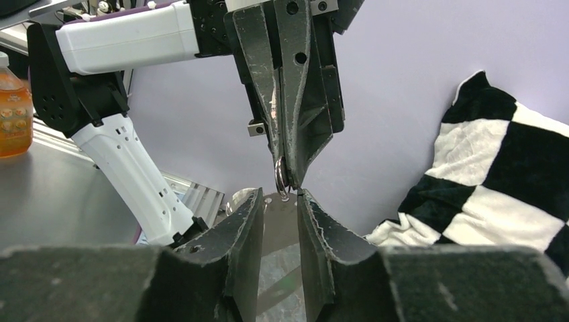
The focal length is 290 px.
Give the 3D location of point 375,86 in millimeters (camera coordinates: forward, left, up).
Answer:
(647, -206, 168)

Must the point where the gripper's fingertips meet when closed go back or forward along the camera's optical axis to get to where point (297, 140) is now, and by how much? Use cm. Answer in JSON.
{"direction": "forward", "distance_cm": 2.3}

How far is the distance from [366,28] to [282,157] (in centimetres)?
53.5

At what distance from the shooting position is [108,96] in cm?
38.6

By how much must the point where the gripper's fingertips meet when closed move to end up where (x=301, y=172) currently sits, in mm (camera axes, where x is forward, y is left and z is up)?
(22, -12, 11)

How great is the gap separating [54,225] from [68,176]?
0.473 feet

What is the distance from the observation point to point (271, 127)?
0.570 ft

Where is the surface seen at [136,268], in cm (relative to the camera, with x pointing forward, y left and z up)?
(3.2, 1.6, -1.2)

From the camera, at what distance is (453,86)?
0.64 metres

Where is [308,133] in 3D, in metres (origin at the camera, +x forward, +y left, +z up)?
(0.210, -0.019, 0.020)

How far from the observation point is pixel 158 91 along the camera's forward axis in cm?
66.6

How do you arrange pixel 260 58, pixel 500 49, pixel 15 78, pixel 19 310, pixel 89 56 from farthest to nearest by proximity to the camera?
pixel 500 49
pixel 15 78
pixel 89 56
pixel 260 58
pixel 19 310

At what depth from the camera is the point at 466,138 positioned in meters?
0.62

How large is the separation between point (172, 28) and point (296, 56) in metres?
0.17

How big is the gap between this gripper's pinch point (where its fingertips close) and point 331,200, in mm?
659

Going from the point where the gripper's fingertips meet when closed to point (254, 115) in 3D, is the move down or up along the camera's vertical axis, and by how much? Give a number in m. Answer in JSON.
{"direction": "up", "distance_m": 0.056}

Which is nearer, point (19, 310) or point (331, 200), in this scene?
point (19, 310)

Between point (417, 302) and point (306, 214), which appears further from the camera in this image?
point (306, 214)

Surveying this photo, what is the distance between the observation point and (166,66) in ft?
2.09

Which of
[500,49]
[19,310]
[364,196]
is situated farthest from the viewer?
[364,196]

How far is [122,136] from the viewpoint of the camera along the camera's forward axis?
39.3 centimetres

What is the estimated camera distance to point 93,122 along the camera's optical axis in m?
0.37

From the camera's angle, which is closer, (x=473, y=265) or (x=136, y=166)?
(x=473, y=265)

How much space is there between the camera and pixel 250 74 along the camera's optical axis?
192 millimetres

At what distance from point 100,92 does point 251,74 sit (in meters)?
0.29

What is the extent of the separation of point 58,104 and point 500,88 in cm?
81.1

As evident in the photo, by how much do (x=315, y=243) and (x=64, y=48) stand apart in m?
0.39
